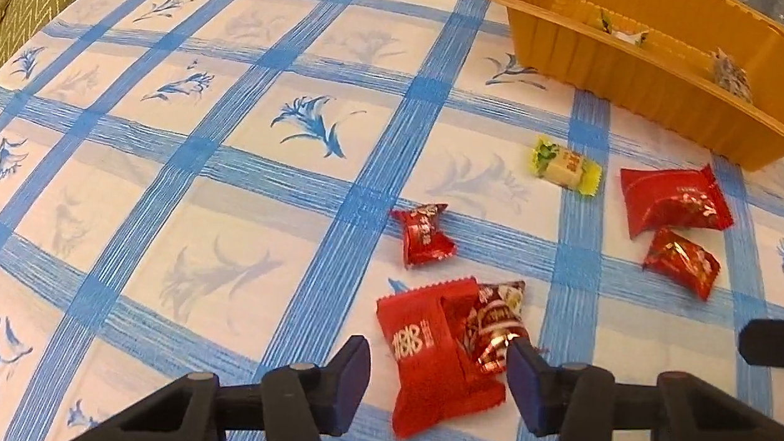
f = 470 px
Pushing the shiny red candy at (495, 331) to the tray at (578, 44) moves it, in depth from the camera, farther
The answer for where the red twisted candy at (681, 262) is vertically in the image relative to the yellow-green candy at (565, 165) is down.
From the camera's view, relative to the small red candy at (423, 234), the tray at (578, 44) is on the right.
The vertical direction in the picture that takes the yellow-green candy at (565, 165) to the tray at (578, 44) is up.
To place the large red packet at (431, 359) at the yellow-green candy at (565, 165), the robot would have to move it horizontally to the right in the image.
Since the big red packet at (671, 206) won't move, the small red candy at (423, 234) must go to the right in the image to meet it.
The vertical direction in the picture that takes the big red packet at (671, 206) to the tray at (578, 44) is up.
